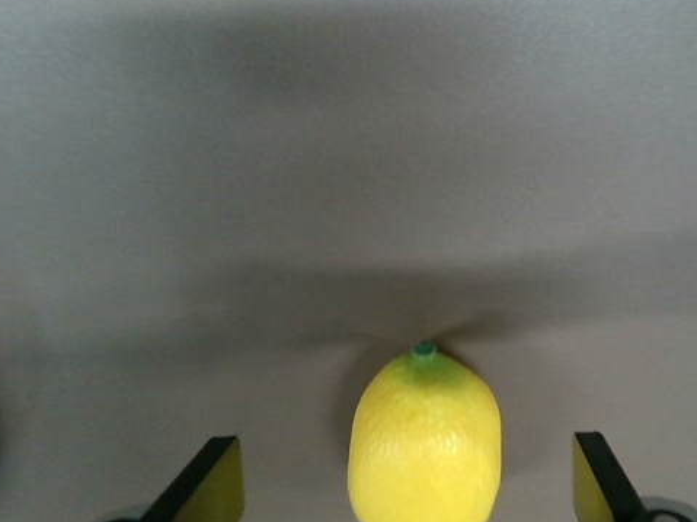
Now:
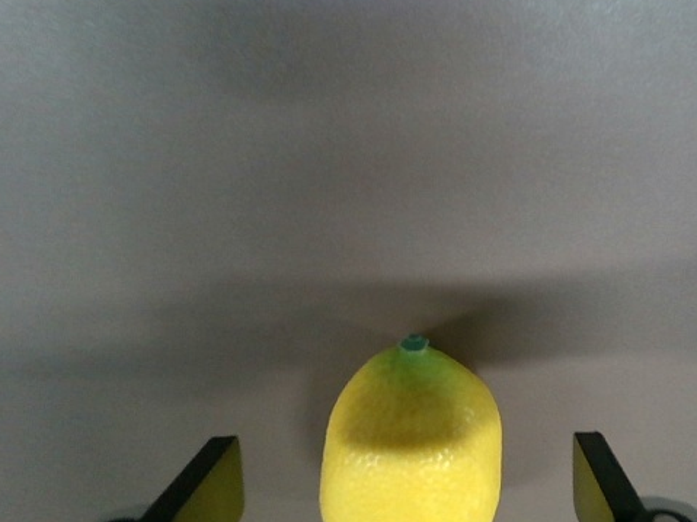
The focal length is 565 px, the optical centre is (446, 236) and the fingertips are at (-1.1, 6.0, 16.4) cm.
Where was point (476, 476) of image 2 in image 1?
[480, 459]
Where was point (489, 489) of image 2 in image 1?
[491, 470]
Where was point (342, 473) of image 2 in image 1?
[367, 459]
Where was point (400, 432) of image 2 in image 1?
[415, 425]
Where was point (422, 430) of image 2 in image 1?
[434, 422]
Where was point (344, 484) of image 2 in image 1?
[368, 469]
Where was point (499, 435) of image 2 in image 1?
[499, 425]
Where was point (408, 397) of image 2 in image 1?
[420, 395]
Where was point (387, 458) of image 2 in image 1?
[405, 446]
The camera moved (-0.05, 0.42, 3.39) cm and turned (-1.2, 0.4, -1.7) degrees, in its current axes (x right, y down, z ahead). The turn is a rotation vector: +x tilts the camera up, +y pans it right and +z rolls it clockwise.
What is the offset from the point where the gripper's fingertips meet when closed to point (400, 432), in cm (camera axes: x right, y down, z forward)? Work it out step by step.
Same point in image 1: (415, 425)
Lens distortion: small
With the camera's turn undone = (415, 425) rotated by (1.2, -0.4, 1.7) degrees = (406, 411)
Disparity in y = 411 − 432 = -21 px
Pixels from centre = 411 − 236 = 175 px
Depth = (focal length × move down − pixels from centre × move ahead) ÷ disparity = (565 × 0.42 − 175 × 3.39) ÷ (-21) = (237.3 − 593.25) ÷ (-21) = -355.95 ÷ (-21) = 16.9 cm
Right of the camera = (x − centre x) × depth ÷ focal length = (400 − 446) × 16.9 ÷ 565 = -1.4 cm
Down from the camera = (y − centre y) × depth ÷ focal length = (432 − 236) × 16.9 ÷ 565 = 5.9 cm
From the fingertips = (right, down, depth) − fingertips = (-1.4, 5.9, 16.9) − (-1.1, 6.0, 16.4) = (-0.3, -0.1, 0.5) cm
Between the fingers? maybe
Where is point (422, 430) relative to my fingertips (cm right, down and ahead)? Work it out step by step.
Same point in image 1: (434, 422)
Lens distortion: small
With the camera's turn undone = (434, 422) rotated by (1.2, -0.4, 1.7) degrees = (425, 409)
Disparity in y = 409 − 430 = -21 px
Pixels from centre = 409 − 236 = 173 px
Depth = (focal length × move down − pixels from centre × move ahead) ÷ disparity = (565 × 0.42 − 173 × 3.39) ÷ (-21) = (237.3 − 586.47) ÷ (-21) = -349.17 ÷ (-21) = 16.6 cm
Right of the camera = (x − centre x) × depth ÷ focal length = (422 − 446) × 16.6 ÷ 565 = -0.7 cm
Down from the camera = (y − centre y) × depth ÷ focal length = (430 − 236) × 16.6 ÷ 565 = 5.7 cm
From the fingertips = (right, down, depth) − fingertips = (-0.7, 5.7, 16.6) − (-1.1, 6.0, 16.4) = (0.4, -0.3, 0.2) cm
Between the fingers? yes
